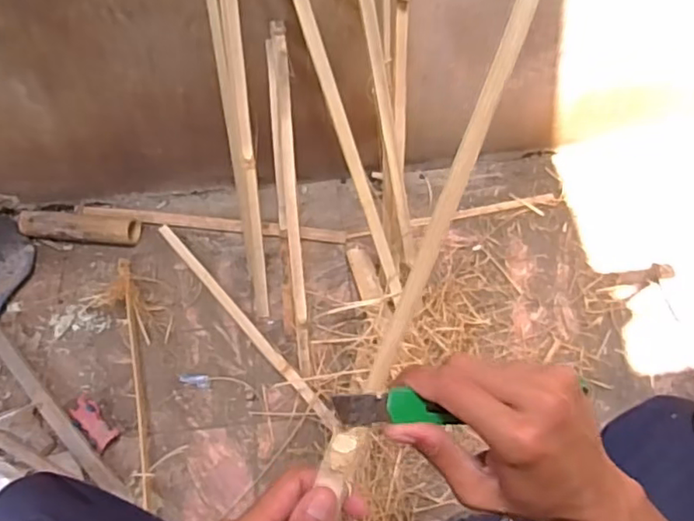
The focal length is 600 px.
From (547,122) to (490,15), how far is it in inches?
12.04

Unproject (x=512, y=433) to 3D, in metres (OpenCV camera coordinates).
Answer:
(0.086, 0.090, 0.315)

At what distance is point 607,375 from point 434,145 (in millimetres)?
567

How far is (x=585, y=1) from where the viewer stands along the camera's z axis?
1.09 m

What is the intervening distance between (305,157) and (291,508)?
1091 millimetres

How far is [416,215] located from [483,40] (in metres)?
0.39

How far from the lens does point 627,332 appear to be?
1.13m

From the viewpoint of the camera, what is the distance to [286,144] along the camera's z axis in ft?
3.48

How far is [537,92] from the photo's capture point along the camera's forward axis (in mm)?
1215

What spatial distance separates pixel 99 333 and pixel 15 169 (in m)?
0.38

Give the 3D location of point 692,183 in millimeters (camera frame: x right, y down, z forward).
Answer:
(749, -168, 1311)

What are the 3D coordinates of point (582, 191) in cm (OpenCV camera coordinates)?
(53.2, -15.6, 136.5)

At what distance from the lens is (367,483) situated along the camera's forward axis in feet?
3.13

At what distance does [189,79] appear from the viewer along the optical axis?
109.6 centimetres

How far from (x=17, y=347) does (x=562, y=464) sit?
1.10 metres

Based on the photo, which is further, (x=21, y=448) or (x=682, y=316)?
(x=682, y=316)

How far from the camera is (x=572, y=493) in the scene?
13.27 inches

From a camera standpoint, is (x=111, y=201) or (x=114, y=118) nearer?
(x=114, y=118)

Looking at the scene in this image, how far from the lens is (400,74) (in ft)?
3.34

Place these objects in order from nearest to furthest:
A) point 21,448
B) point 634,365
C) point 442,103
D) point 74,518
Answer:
1. point 74,518
2. point 21,448
3. point 634,365
4. point 442,103

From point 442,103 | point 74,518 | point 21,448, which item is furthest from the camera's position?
point 442,103

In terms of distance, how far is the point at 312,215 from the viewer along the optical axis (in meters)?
1.33
